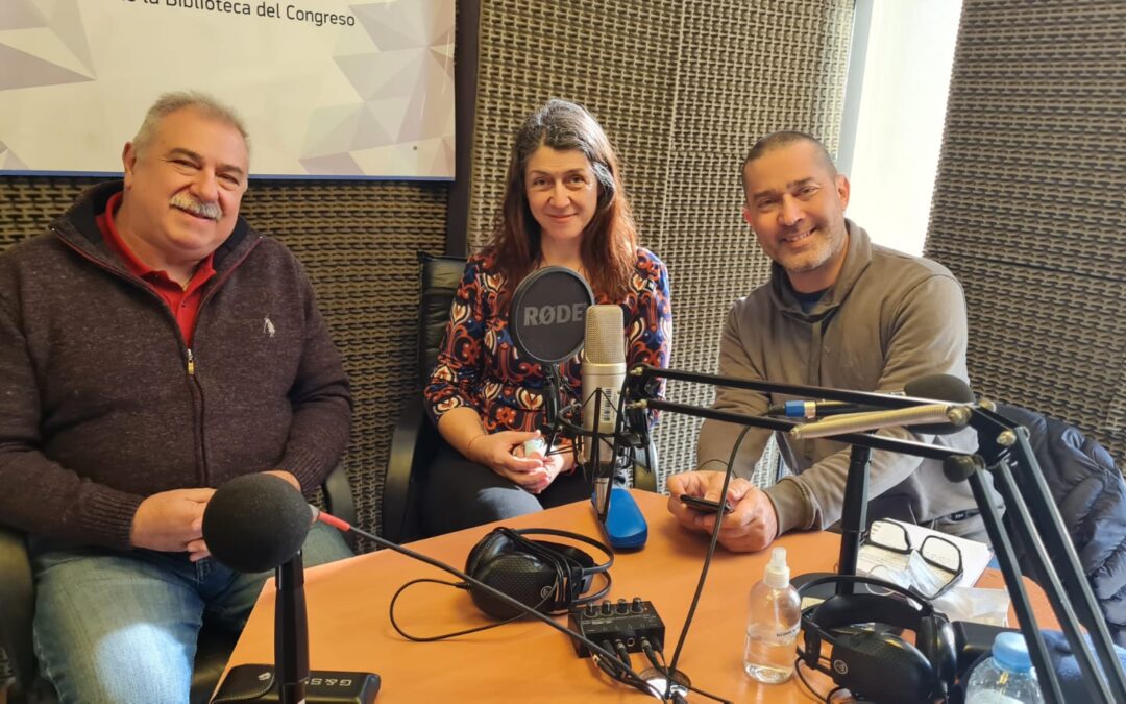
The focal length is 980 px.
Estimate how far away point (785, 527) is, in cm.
148.5
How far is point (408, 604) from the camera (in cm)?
128.1
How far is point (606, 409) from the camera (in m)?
1.310
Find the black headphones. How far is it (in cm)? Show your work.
Pixel: (877, 649)
Opposite edges: (802, 609), (954, 676)
Span in the image = sqrt((954 - 802)^2 + (676 - 609)^2) = 166 px
Physical span: about 18.0 cm
Depth = focal length * physical span / span in the image = 980 * 18.0 / 166 = 106.3 cm
